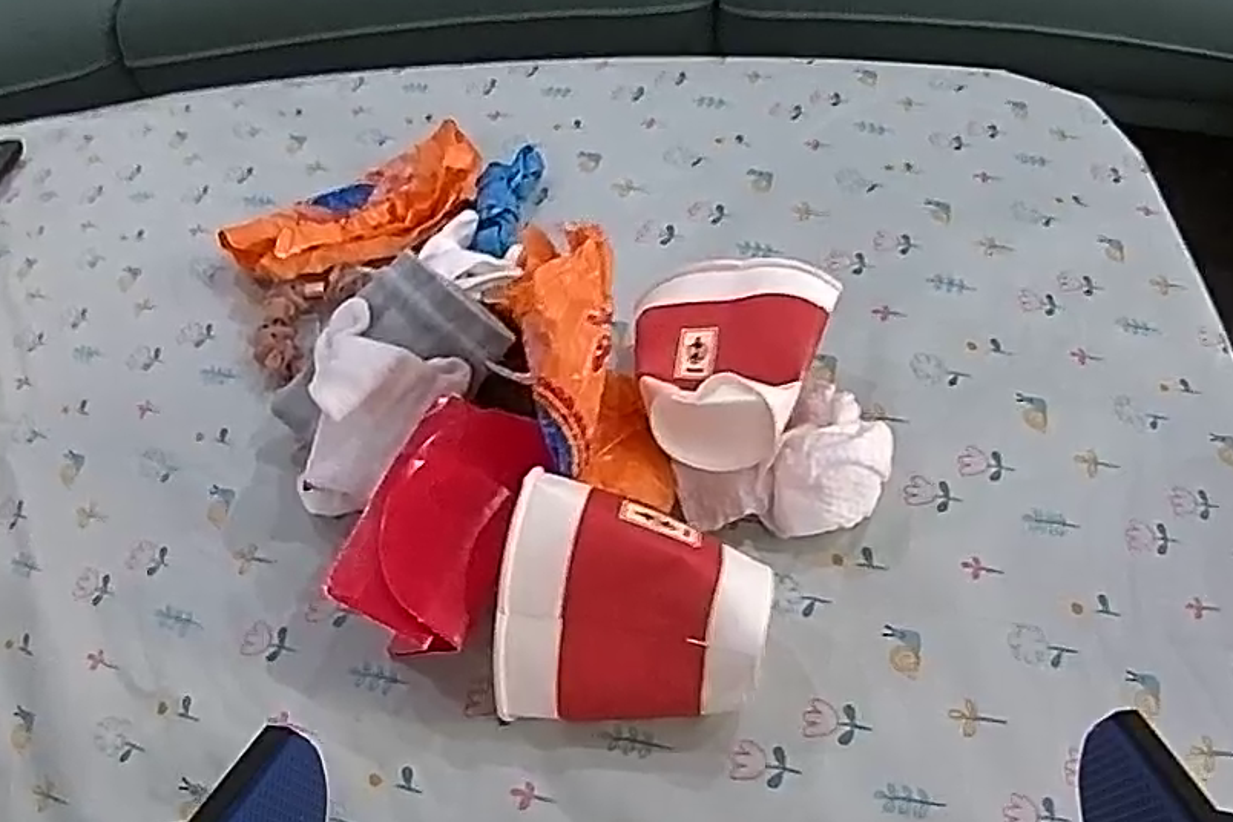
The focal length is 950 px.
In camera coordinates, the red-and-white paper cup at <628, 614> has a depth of 299 mm.
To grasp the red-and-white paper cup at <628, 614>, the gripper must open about 87 mm.
